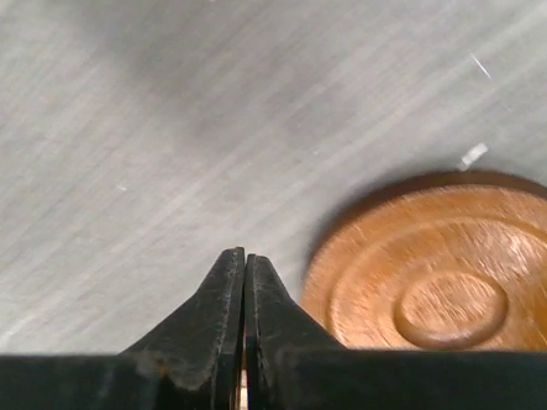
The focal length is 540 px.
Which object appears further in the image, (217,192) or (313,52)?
(217,192)

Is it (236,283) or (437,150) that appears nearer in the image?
(236,283)

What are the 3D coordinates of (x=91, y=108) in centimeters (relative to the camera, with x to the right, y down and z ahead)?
(-6.1, -3.3, 17.7)

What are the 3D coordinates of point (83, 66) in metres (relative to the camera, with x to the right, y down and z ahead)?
(-0.061, -0.045, 0.169)

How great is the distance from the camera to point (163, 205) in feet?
0.64

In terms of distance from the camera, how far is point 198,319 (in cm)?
9.4

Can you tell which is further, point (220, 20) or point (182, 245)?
point (182, 245)

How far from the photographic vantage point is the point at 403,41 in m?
0.15

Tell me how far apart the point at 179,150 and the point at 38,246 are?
0.255ft

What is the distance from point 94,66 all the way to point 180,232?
6.7cm

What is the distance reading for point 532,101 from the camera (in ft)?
0.53

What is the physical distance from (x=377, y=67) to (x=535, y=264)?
3.34 inches

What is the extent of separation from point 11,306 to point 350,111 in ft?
0.56

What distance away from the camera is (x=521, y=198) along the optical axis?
169mm

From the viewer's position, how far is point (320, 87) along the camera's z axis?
16.5cm

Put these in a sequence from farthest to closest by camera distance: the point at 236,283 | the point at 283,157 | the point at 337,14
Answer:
the point at 283,157, the point at 337,14, the point at 236,283

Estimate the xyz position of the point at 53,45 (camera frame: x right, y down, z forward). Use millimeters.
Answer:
(-70, -51, 166)

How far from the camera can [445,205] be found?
173 mm

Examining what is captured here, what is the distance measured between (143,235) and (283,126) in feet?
0.23

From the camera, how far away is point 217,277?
0.12 m

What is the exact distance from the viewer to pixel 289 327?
0.09 metres

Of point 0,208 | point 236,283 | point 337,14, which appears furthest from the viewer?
point 0,208

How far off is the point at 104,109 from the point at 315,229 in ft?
0.28
